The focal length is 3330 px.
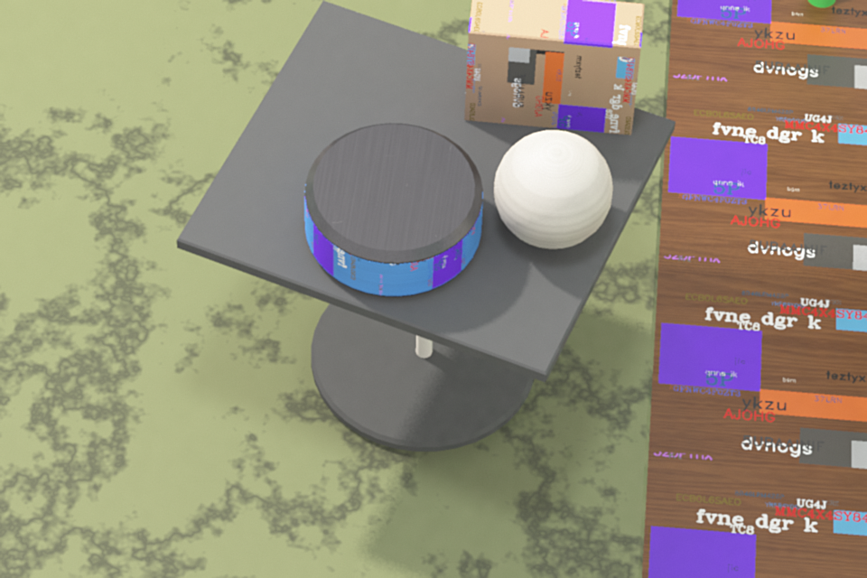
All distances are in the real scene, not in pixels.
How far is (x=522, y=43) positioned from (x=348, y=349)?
226 mm

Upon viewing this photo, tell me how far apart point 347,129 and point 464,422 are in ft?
0.57

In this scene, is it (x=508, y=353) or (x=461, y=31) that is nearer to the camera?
(x=508, y=353)

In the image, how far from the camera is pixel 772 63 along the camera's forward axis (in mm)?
3088

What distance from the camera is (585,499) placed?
1704 mm

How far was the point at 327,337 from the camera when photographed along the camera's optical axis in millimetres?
1752

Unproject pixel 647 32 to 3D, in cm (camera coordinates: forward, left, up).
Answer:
(189.5, -12.2, 14.6)

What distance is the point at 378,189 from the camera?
5.191 ft

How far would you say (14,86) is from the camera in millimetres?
1860

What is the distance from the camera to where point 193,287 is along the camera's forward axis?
1779mm

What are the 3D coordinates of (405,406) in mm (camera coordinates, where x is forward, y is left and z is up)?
(1726, 14, -61)

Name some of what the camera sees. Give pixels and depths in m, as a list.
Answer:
- box (554, 63): 1.613 m
- can (393, 209): 1.575 m

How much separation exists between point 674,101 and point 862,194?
7.74 inches

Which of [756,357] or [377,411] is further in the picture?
[756,357]

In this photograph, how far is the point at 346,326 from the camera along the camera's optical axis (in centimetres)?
175.6

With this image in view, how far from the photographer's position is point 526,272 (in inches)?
62.93

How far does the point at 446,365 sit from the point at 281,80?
7.20 inches

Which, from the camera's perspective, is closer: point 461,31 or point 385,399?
point 385,399
